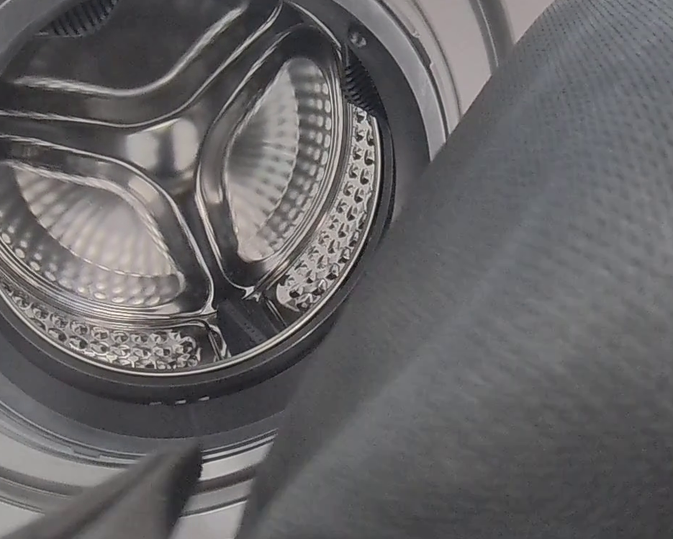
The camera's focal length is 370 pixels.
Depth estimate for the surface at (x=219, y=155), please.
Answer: It's 42.8 centimetres away.
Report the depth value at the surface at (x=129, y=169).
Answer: Its depth is about 38.3 centimetres.
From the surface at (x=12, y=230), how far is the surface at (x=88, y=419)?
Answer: Straight line: 28.7 centimetres.
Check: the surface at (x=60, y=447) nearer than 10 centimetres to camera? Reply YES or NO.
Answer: NO
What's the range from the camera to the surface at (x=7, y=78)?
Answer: Its depth is about 28.5 centimetres.
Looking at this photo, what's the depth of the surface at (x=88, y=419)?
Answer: I'd estimate 20.5 centimetres.
